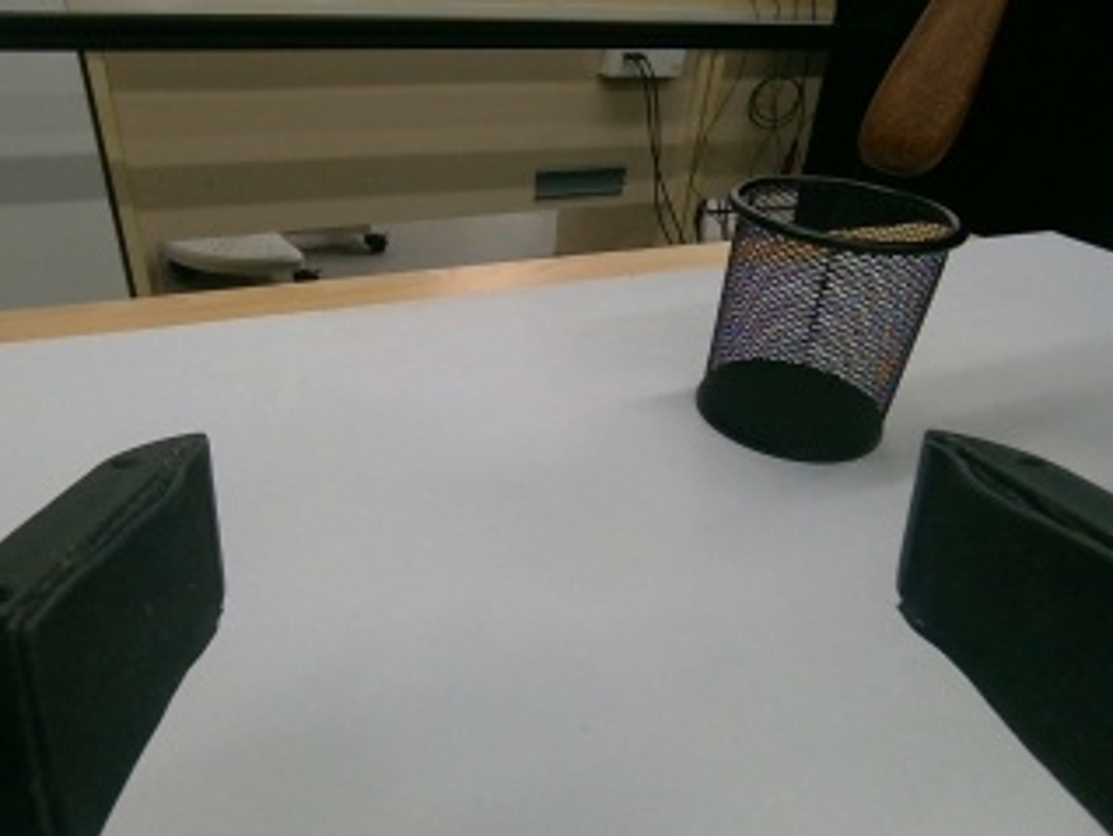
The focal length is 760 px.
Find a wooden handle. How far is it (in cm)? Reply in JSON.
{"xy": [925, 92], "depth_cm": 26.1}
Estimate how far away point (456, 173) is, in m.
1.50
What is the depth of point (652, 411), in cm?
35.4
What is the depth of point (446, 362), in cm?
38.8
